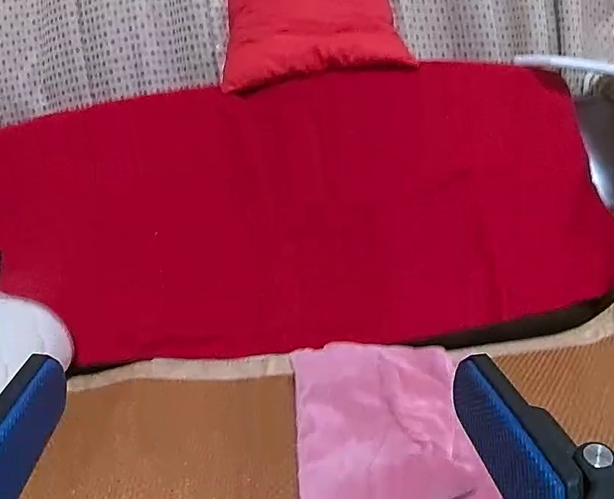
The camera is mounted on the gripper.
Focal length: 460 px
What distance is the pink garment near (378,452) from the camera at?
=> Around 0.433 m.
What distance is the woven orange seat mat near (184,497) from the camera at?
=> Around 0.470 m.
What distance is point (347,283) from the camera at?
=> Around 0.820 m.
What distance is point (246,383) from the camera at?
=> Around 0.687 m.
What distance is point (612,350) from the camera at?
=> Around 0.646 m.
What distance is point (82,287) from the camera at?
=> Around 0.821 m.
